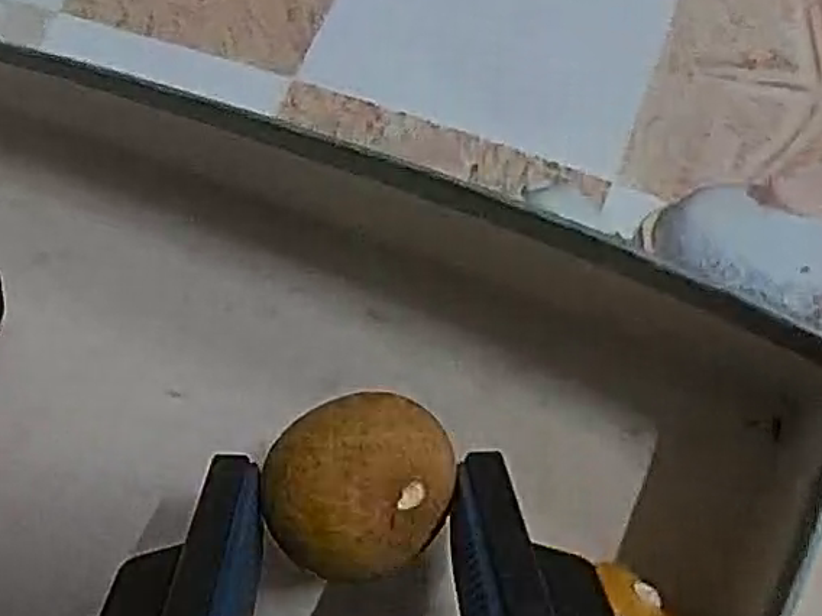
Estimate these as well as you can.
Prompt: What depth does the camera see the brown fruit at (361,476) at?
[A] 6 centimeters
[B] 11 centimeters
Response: B

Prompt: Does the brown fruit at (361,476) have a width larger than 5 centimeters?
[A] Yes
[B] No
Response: B

